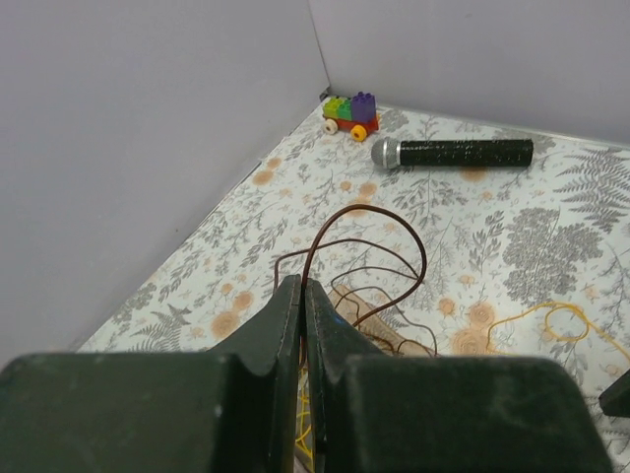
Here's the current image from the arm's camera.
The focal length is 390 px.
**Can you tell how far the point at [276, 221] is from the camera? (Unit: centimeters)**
About 63.0 centimeters

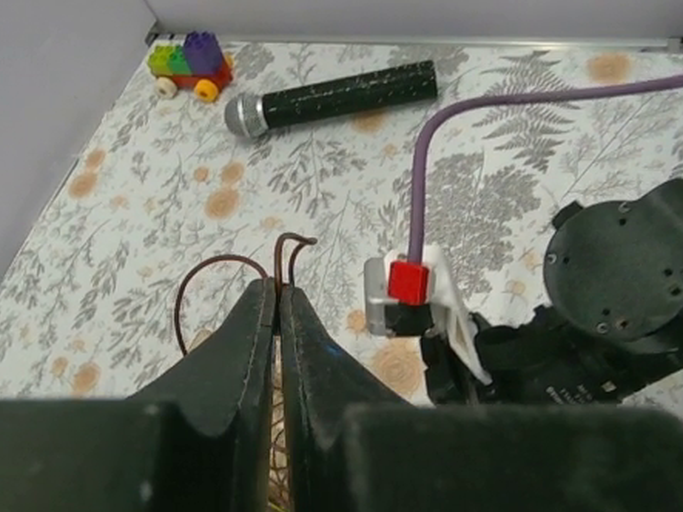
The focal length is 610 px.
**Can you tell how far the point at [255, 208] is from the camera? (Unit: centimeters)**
About 62.6 centimeters

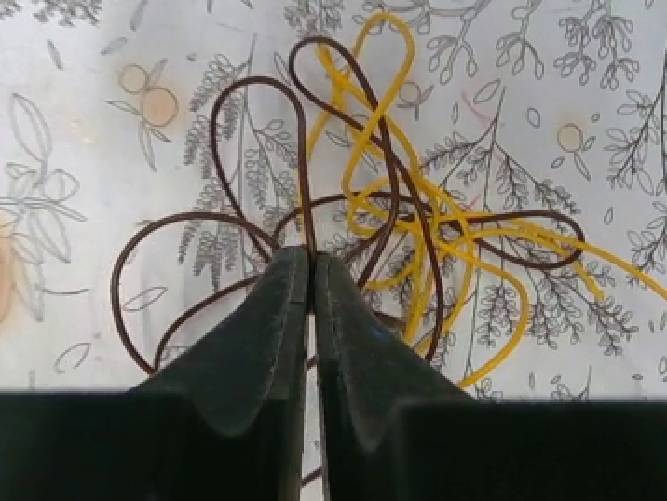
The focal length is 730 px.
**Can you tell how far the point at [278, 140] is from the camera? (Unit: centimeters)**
About 21.6 centimeters

